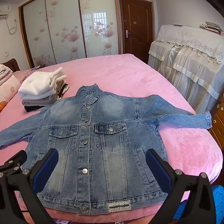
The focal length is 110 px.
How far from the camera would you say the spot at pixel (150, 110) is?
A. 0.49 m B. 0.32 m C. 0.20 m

A.

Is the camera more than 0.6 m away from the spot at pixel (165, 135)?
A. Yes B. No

B.

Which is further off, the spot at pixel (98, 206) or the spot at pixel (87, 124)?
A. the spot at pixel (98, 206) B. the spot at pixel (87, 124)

B.

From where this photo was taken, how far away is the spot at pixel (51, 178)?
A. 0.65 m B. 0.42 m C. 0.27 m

C.

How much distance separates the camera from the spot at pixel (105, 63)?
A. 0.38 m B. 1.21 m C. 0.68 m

B.

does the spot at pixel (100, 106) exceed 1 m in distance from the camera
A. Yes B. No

B.

